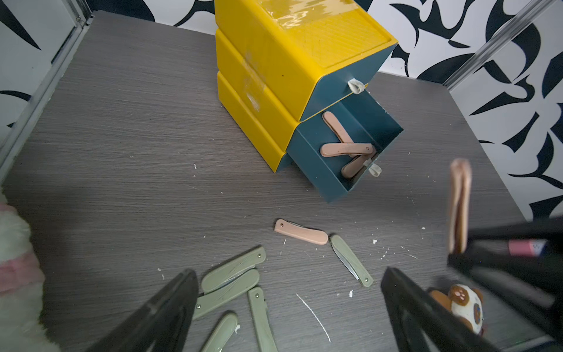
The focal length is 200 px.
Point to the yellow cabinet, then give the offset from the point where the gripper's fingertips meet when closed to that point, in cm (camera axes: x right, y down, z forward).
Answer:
[259,61], offset (-3.7, -18.7, 16.9)

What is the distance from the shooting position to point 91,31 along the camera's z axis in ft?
1.429

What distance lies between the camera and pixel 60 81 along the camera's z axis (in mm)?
364

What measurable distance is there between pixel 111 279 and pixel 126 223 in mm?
70

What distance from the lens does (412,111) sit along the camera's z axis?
0.633m

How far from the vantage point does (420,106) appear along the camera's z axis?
661 mm

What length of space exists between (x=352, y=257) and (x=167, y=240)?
312 millimetres

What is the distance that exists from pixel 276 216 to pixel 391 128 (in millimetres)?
258

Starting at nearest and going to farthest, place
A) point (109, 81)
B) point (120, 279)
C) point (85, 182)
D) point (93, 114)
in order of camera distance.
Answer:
1. point (120, 279)
2. point (85, 182)
3. point (93, 114)
4. point (109, 81)

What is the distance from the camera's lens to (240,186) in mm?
367

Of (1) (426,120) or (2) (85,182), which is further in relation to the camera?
(1) (426,120)

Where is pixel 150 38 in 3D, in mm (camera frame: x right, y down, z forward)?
(-327, -295, 472)

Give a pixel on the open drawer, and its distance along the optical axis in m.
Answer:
(311, 174), 0.306 m

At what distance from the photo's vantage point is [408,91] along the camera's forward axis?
68.2 centimetres

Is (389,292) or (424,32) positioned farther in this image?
(424,32)

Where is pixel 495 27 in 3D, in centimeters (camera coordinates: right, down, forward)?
(67.9, -43.2, 63.7)

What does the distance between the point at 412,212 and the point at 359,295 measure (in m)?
0.224

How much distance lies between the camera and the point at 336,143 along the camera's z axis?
1.137ft

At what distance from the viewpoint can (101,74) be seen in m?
0.394
